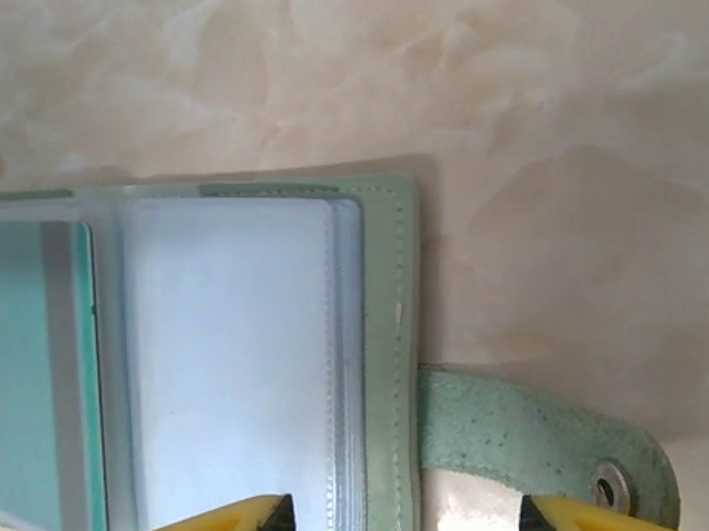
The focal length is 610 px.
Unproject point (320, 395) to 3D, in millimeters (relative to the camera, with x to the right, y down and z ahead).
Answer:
(-8, 30, 137)

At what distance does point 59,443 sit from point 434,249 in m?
0.123

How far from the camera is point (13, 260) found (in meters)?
0.180

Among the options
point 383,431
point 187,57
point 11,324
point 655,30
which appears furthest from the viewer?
point 11,324

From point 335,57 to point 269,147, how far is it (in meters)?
0.025

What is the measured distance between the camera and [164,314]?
0.156 meters

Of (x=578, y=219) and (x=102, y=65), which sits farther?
(x=102, y=65)

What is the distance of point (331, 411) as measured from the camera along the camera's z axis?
13.6cm

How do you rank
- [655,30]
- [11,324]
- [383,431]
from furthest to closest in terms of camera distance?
[11,324], [383,431], [655,30]

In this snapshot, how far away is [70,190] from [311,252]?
0.082 metres

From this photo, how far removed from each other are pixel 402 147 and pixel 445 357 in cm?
4.5

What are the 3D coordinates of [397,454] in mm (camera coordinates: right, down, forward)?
(9, 41, 129)

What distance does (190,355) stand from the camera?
153 millimetres

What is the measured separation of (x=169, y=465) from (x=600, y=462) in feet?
0.350

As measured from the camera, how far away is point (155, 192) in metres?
0.161

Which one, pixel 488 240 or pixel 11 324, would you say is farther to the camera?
pixel 11 324

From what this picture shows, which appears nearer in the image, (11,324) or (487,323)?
(487,323)

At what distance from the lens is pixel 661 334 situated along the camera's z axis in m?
0.106

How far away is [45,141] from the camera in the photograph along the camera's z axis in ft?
0.591

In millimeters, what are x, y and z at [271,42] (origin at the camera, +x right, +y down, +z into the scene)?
(-19, -51, 142)

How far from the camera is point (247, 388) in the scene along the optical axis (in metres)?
0.146

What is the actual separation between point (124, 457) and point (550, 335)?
11.8 cm

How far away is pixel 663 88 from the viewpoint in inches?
4.11
